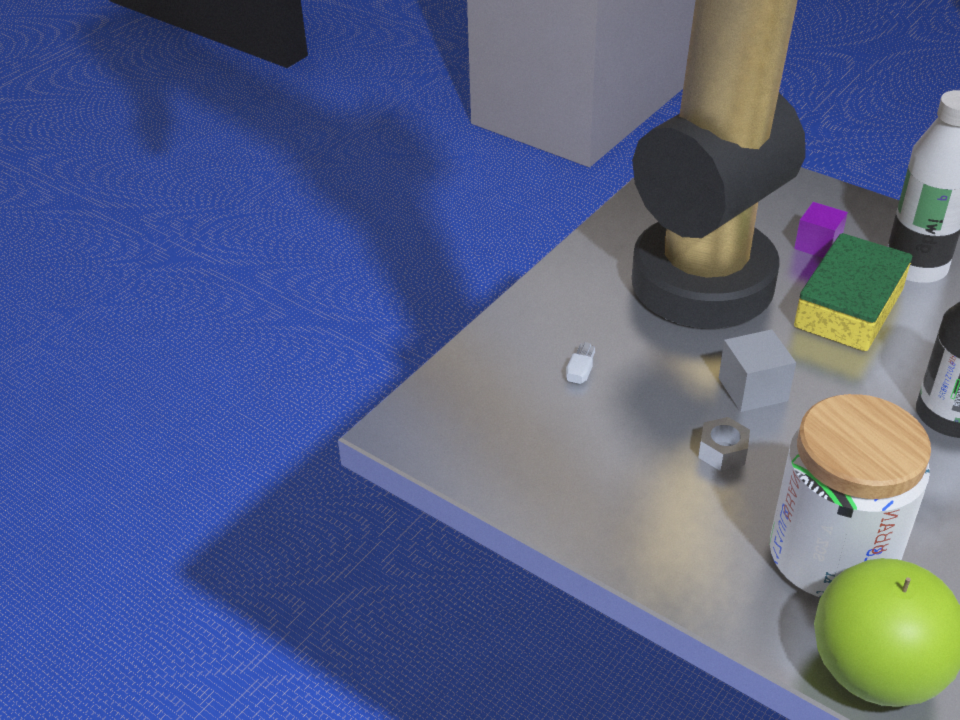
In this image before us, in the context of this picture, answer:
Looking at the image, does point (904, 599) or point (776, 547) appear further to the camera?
point (776, 547)

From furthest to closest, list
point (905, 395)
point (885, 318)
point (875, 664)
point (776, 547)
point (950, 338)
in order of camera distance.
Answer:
point (885, 318)
point (905, 395)
point (950, 338)
point (776, 547)
point (875, 664)

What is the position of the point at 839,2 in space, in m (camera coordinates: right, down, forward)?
(0.843, -0.838, 2.787)

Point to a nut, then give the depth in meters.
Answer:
(727, 435), 0.835 meters

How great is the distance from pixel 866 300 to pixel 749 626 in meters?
0.30

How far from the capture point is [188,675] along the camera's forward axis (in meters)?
1.48

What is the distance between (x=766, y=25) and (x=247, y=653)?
1048 millimetres

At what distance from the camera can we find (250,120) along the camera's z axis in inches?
96.67

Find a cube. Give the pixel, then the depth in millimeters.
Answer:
(756, 370), 838 millimeters

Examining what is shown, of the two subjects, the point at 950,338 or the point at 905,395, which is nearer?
the point at 950,338

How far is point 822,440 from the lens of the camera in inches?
27.04

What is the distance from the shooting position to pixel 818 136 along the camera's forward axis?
235.9 centimetres

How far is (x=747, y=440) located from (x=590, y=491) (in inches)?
4.50

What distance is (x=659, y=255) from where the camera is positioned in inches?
37.16

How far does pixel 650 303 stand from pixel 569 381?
10.5 cm

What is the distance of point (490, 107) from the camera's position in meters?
2.36

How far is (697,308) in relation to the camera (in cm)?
91.4

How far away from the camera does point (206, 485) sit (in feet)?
5.61

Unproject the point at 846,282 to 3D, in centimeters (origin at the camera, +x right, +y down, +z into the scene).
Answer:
(28.2, -6.0, 91.3)
